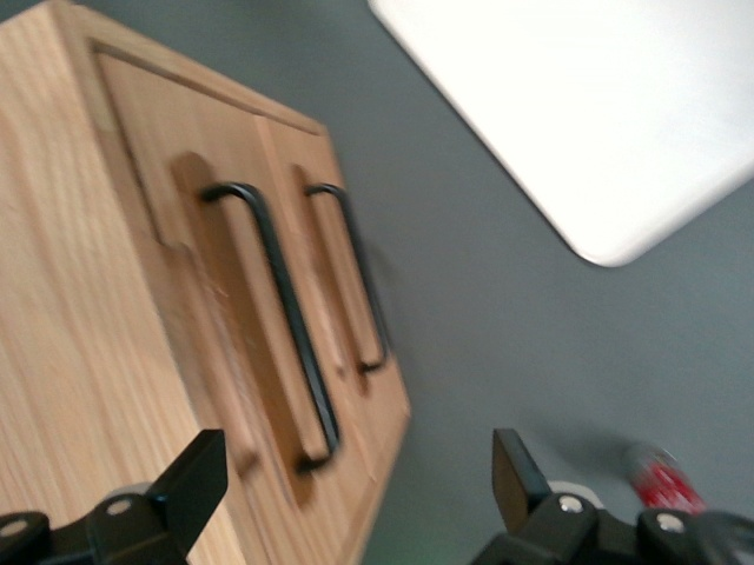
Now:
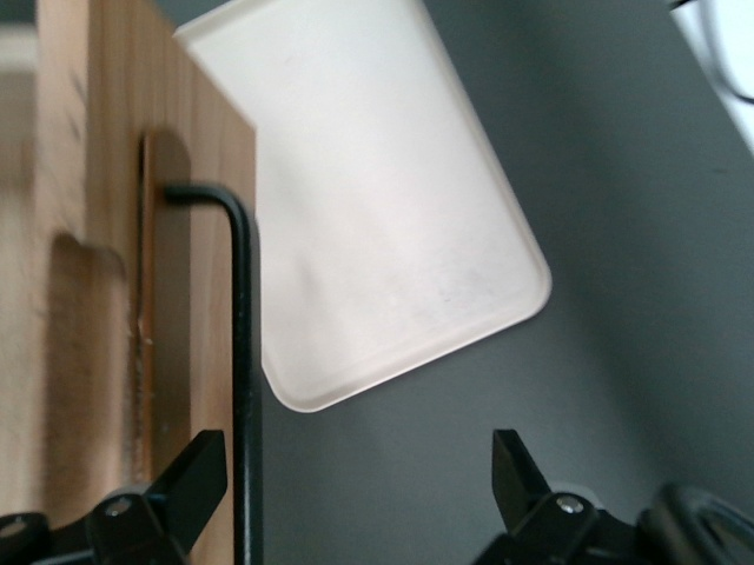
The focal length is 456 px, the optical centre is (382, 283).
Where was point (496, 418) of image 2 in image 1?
out of view
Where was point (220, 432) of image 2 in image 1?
on the gripper
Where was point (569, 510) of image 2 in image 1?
on the gripper
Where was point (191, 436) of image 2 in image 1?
on the gripper
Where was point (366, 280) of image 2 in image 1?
[643, 125]
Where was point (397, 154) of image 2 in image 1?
out of view
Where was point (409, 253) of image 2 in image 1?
[683, 85]
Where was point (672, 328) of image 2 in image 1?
out of view
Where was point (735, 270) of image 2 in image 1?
out of view
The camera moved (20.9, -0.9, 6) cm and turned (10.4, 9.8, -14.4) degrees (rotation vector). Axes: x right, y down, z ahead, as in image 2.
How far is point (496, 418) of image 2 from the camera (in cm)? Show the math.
Match in image 1: out of view, so can't triangulate
Depth by eye ≈ 41.7 cm
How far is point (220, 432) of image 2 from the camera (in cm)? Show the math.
Match in image 1: it moves with the camera, so can't triangulate
Depth by eye ≈ 13.9 cm
